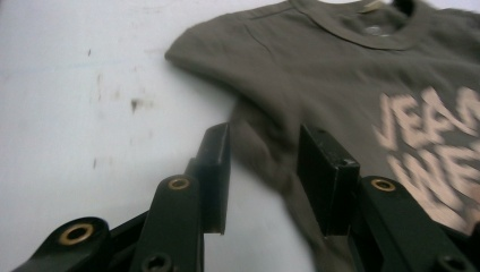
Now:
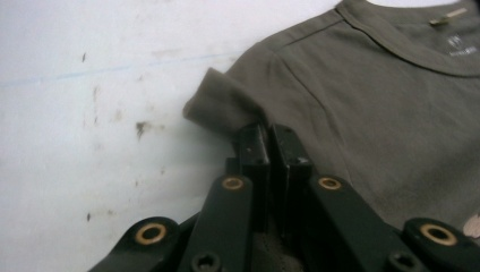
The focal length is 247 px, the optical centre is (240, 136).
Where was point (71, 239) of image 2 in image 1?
[82, 178]
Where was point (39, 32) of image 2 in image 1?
[52, 32]
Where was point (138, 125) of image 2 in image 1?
[133, 102]
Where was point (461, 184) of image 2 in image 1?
[373, 146]
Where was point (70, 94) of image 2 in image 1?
[79, 79]
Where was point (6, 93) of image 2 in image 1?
[28, 77]
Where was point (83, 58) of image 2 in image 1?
[88, 53]
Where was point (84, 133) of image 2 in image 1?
[90, 107]
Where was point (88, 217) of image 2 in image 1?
[94, 165]
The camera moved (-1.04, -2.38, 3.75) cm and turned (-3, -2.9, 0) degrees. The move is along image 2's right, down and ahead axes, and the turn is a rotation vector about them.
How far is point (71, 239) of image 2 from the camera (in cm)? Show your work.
In image 1: (82, 178)
Lens distortion: small
Without the rotation = (82, 178) rotated by (3, 2.9, 0) degrees = (100, 164)
Parallax in y = 164 - 239 = -75 px
Pixels from centre = 164 - 136 = 28 px
Depth = (focal length · move down - pixels from centre · move ahead) / parallax = (247 · (-2.38) - 28 · 3.75) / (-75) = (-587.86 - 105) / (-75) = -692.86 / (-75) = 9.2 cm
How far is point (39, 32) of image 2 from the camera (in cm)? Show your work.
In image 1: (52, 32)
Lens distortion: small
Without the rotation = (52, 32) rotated by (3, 2.9, 0) degrees = (67, 21)
Parallax in x = 67 - 39 = 28 px
Pixels from centre = 67 - 240 = -173 px
Depth = (focal length · move right - pixels from centre · move ahead) / parallax = (247 · (-1.04) - (-173) · 3.75) / 28 = (-256.88 - (-648.75)) / 28 = 391.87 / 28 = 14.0 cm
